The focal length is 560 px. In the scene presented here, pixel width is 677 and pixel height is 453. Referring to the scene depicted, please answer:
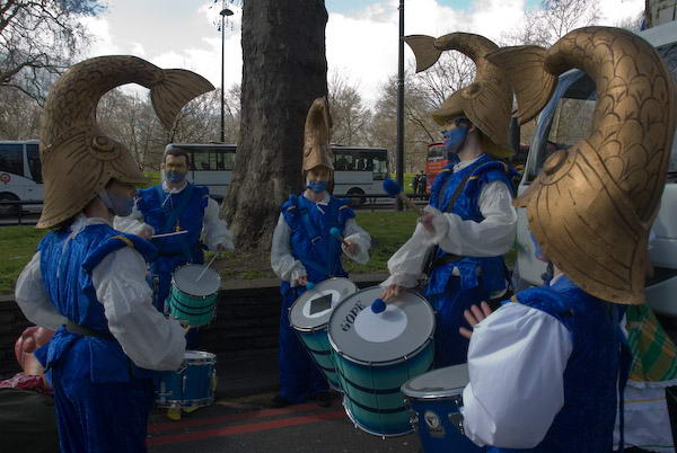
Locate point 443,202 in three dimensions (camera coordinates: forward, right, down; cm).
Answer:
(310, 58, -13)

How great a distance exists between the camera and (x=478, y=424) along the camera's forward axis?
1.57 metres

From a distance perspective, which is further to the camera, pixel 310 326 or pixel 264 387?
pixel 264 387

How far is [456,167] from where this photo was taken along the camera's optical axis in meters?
3.18

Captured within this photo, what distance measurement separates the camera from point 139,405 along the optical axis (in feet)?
7.75

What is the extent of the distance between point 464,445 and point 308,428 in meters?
2.00

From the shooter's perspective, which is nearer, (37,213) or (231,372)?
(231,372)

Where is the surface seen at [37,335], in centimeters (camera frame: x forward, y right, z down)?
(346, -184, 67)

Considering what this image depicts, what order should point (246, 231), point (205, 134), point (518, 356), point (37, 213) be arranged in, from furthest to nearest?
point (205, 134) > point (37, 213) > point (246, 231) > point (518, 356)

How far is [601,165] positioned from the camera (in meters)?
1.48

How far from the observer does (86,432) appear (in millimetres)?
2281

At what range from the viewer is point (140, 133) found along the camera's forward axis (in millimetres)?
47562

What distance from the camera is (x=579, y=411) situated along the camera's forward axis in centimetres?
165

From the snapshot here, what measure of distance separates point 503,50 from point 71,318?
6.47 feet

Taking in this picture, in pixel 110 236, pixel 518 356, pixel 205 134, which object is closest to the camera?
pixel 518 356

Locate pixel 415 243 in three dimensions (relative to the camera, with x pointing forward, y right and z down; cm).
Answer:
(303, 41, 9)

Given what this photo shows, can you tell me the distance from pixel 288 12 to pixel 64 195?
17.9ft

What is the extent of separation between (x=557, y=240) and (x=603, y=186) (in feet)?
0.60

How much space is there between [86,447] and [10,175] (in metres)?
22.8

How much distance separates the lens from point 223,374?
5137 millimetres

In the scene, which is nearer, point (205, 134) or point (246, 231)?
point (246, 231)

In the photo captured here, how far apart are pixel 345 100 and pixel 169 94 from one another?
52.2m

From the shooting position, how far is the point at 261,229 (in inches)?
282
